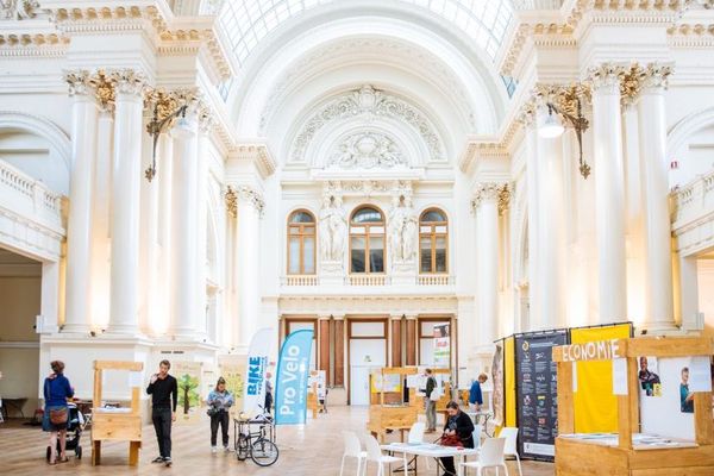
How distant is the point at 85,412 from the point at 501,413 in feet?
27.0

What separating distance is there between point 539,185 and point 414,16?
15661mm

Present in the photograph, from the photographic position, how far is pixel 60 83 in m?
24.2

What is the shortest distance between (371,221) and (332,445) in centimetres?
2119

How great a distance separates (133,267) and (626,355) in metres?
13.9

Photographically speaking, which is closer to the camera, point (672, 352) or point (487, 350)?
point (672, 352)

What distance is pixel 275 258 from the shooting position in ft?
123

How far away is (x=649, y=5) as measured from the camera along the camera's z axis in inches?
787

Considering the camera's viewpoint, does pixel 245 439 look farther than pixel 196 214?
No

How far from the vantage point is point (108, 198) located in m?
21.1

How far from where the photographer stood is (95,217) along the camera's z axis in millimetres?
21062

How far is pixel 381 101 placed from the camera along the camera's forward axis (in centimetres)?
3931

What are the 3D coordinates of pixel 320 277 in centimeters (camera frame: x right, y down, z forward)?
(-153, 168, 3759)

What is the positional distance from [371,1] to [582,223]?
17.1 m

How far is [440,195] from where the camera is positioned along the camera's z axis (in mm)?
38375

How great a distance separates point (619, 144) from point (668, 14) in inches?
127

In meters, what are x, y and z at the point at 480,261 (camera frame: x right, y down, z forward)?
(4.78, 0.90, 34.53)

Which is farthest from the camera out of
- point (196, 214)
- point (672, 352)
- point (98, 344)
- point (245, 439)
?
point (196, 214)

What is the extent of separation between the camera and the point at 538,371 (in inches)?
589

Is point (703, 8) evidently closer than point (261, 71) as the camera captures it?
Yes

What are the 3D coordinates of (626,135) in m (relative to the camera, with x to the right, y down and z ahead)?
(6.19, -2.36, 20.45)

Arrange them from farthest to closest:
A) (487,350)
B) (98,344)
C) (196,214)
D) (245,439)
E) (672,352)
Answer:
(487,350), (196,214), (98,344), (245,439), (672,352)

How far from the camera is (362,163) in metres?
38.8
